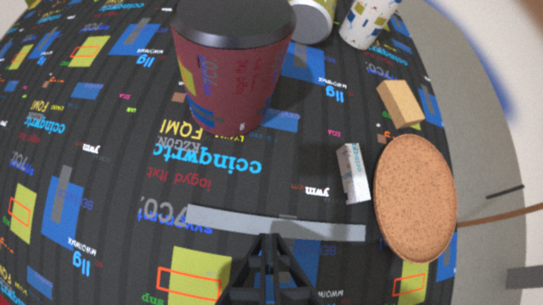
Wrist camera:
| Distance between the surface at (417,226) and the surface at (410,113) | 13.5 centimetres |
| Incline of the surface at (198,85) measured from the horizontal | 90° |
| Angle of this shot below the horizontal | 67° |
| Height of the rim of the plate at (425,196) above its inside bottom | 1.6 centimetres |
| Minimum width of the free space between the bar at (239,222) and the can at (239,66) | 6.2 centimetres |
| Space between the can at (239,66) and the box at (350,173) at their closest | 7.7 centimetres |
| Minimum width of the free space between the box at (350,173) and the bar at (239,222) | 1.9 centimetres |
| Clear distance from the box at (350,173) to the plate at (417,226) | 0.6 centimetres |
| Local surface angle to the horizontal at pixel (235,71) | 90° |
